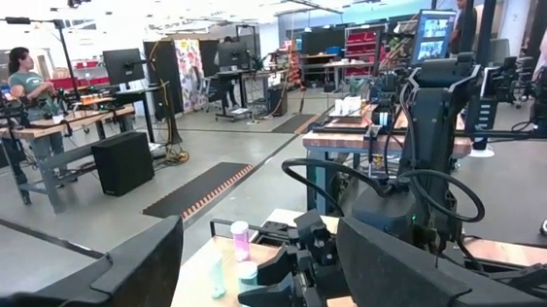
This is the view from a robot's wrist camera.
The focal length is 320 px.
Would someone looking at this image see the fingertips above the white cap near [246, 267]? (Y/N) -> Y
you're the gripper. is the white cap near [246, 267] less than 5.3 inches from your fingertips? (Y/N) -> N
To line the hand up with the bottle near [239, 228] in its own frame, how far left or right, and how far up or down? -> 0.009 metres left; 0.182 metres down
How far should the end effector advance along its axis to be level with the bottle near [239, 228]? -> 0.328 metres
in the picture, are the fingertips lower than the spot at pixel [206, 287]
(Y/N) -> N
